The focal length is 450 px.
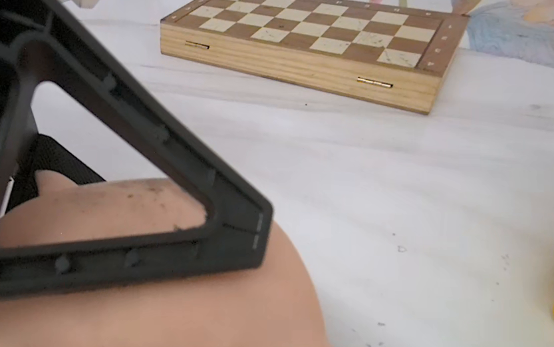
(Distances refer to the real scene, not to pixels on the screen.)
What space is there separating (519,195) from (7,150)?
0.991 feet

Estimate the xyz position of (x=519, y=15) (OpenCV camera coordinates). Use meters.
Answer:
(0.207, -0.129, 0.513)

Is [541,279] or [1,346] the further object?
[541,279]

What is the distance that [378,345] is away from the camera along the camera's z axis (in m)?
0.211

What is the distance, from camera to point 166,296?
0.091m

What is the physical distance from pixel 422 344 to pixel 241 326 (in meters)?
0.147

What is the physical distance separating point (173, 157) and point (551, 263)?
241 millimetres

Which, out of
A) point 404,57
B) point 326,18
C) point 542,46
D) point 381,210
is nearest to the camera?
point 381,210

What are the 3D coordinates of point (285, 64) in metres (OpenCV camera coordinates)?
(0.001, -0.083, 0.405)

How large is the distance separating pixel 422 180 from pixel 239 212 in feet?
0.786

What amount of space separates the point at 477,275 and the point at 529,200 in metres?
0.079

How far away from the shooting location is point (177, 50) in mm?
436

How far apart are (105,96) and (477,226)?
0.249 metres

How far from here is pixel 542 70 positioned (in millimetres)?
462

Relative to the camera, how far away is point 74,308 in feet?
0.278

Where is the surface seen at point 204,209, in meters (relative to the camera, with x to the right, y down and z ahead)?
(-0.017, 0.007, 0.099)

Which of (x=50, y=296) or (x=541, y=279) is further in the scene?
(x=541, y=279)

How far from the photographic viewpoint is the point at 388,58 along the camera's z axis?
0.387 m

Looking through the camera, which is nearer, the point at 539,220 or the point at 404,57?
the point at 539,220

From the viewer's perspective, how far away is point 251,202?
0.098m

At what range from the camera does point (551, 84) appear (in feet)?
1.449

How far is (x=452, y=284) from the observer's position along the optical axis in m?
0.249

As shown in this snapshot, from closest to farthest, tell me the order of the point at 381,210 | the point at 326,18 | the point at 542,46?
1. the point at 381,210
2. the point at 326,18
3. the point at 542,46
